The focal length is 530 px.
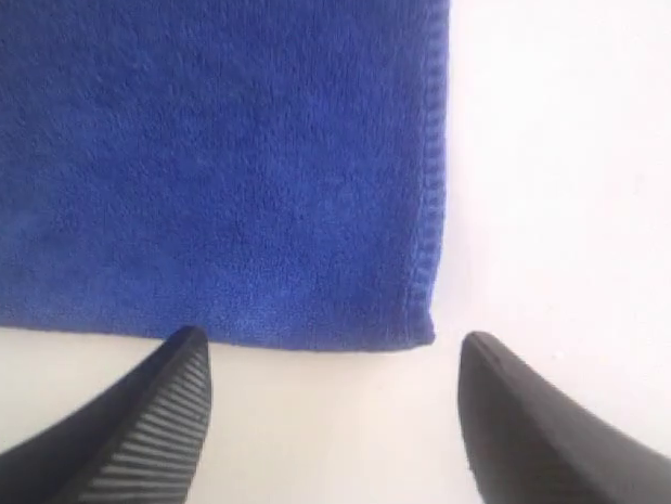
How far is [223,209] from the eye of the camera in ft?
0.49

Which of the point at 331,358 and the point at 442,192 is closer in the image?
the point at 442,192

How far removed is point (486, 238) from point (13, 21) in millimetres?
146

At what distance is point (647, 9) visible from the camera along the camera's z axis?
133 mm

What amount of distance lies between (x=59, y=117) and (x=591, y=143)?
148 mm

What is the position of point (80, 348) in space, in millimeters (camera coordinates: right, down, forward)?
(-94, 36, 201)

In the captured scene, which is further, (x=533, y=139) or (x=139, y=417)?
(x=533, y=139)

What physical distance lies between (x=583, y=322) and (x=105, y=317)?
148 millimetres

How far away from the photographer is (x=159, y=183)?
15.1 centimetres

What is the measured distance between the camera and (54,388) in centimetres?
20.9

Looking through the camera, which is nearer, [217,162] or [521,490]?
[521,490]

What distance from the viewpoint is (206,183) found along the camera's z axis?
0.15 metres

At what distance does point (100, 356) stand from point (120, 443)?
139 millimetres

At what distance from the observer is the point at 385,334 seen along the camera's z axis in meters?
0.16

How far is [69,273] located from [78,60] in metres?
0.06

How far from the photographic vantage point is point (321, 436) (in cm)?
19.7

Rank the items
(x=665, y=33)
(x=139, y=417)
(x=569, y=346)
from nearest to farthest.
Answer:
(x=139, y=417) → (x=665, y=33) → (x=569, y=346)

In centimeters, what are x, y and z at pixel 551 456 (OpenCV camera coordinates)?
(3.0, 2.9, 7.7)

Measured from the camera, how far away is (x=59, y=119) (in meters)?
0.15

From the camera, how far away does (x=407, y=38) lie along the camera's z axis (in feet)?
0.42

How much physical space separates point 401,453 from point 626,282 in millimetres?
95

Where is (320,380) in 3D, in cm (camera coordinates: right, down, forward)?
(-0.5, 4.5, 18.9)

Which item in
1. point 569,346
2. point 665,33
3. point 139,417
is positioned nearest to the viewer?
point 139,417
